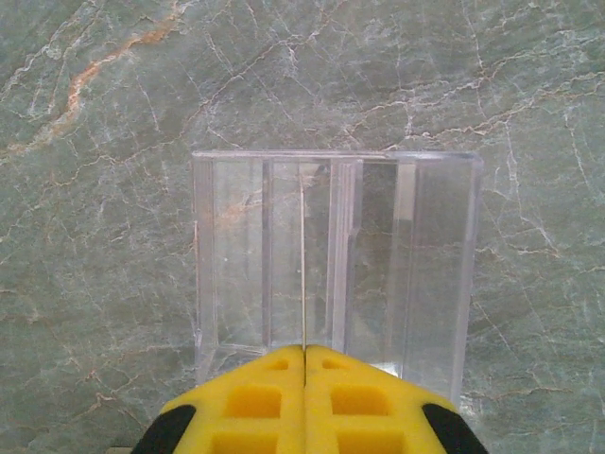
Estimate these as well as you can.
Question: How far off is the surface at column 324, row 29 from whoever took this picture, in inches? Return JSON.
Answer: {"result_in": 6.5}

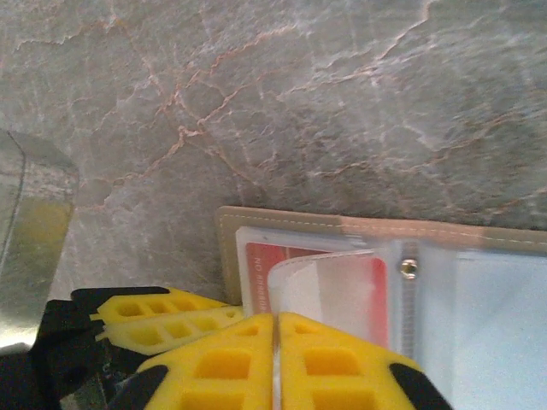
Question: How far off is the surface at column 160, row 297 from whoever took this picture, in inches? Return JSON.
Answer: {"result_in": 5.5}

